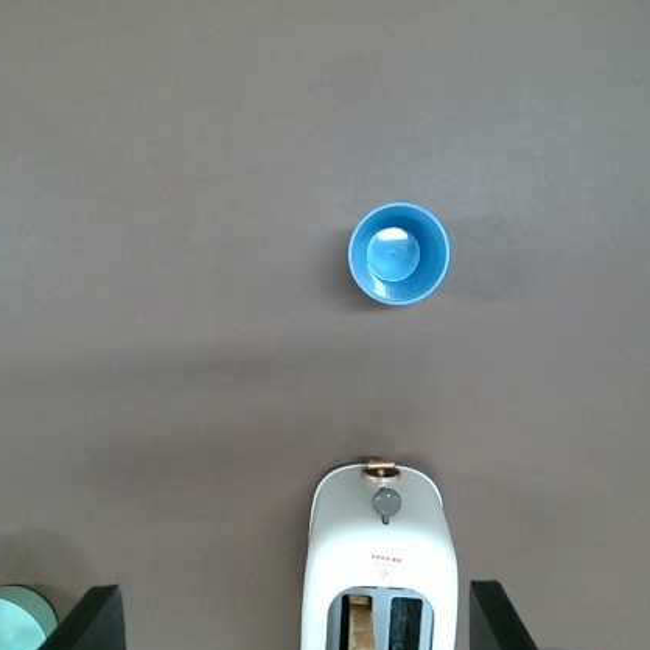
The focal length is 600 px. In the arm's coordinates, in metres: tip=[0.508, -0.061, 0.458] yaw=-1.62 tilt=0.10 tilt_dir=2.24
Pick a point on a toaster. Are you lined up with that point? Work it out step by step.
Toaster: at (381, 607)
Spot straight below the gripper: (354, 352)
Gap right in the picture ≈ 0.026 m
Gap up in the picture ≈ -0.199 m
Picture right, in the arm's axes = (cos(yaw), sin(yaw)) = (cos(-1.62), sin(-1.62)) = (-0.049, -0.999)
Picture up, in the arm's axes = (-sin(yaw), cos(yaw)) = (0.999, -0.049)
Move = gap right · picture right + gap up · picture up = 0.026 · (-0.049, -0.999) + (-0.199) · (0.999, -0.049) = (-0.200, -0.016) m
Goal = tip + move = (0.508, -0.061) + (-0.200, -0.016) = (0.308, -0.077) m
Distance to move = √((-0.200)² + (-0.016)²) = 0.201 m
Lined up (within 0.02 m)? 0.201 ≥ 0.02, so no
